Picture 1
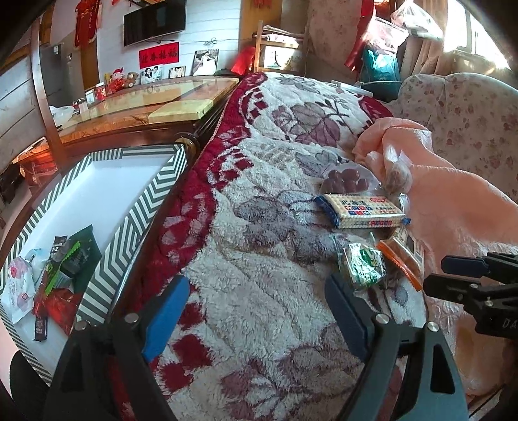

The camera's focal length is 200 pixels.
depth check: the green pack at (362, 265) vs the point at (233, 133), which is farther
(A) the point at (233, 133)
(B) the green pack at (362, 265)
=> (A)
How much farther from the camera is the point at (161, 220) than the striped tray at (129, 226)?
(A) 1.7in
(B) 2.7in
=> (B)
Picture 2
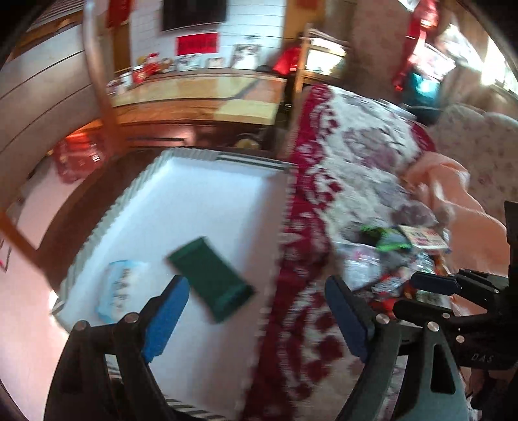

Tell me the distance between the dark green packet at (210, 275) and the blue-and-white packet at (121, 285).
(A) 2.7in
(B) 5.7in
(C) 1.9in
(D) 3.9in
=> (D)
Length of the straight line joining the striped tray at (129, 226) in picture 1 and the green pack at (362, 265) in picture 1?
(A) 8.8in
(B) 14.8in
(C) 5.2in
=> (A)
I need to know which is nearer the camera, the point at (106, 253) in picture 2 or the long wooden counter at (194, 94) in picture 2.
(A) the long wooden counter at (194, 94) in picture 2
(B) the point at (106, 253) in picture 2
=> (B)
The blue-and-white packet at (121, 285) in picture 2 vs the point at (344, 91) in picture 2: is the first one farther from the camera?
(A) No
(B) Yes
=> (A)
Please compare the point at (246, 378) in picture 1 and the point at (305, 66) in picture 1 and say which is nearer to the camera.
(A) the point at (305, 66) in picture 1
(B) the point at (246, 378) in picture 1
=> (B)
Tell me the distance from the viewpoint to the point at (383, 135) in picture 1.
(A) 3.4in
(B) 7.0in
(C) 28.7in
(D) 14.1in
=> (D)
